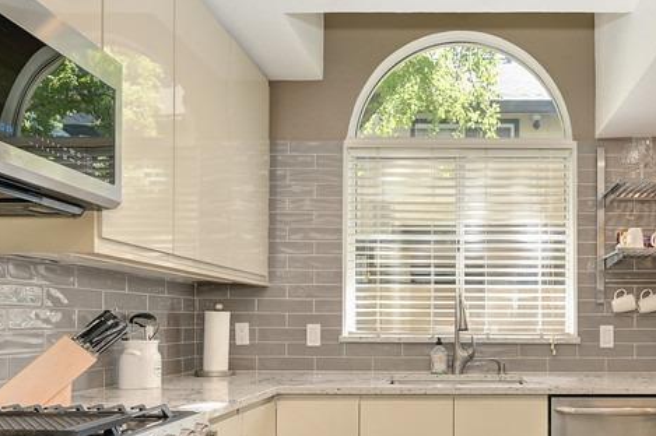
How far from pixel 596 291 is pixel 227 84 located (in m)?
1.99

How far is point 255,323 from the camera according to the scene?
347 cm

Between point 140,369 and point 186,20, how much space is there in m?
1.27

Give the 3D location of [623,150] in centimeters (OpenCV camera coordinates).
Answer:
(154, -36, 325)

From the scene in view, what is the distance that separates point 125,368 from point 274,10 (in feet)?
4.94

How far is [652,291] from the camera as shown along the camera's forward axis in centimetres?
306

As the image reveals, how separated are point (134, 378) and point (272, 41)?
157 centimetres

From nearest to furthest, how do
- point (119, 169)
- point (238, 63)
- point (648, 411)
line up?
point (119, 169), point (648, 411), point (238, 63)

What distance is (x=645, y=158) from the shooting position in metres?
3.04

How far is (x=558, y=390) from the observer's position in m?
2.50

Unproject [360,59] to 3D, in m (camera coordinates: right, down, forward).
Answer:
(0.20, -0.81, 3.62)

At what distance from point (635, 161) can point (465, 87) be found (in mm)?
1003

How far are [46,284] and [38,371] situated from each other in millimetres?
439

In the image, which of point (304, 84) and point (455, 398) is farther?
point (304, 84)

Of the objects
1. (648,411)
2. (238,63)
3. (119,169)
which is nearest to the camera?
(119,169)

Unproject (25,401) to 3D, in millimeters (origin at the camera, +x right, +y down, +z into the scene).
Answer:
(-826, 530, 1978)

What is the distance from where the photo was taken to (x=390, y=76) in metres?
3.67

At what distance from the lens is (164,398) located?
2.26 metres

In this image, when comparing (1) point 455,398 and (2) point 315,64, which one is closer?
(1) point 455,398

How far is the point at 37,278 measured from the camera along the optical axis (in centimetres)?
235

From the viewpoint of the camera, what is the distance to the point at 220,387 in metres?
2.62

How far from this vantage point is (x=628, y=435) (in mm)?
2413

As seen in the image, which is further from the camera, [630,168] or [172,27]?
[630,168]
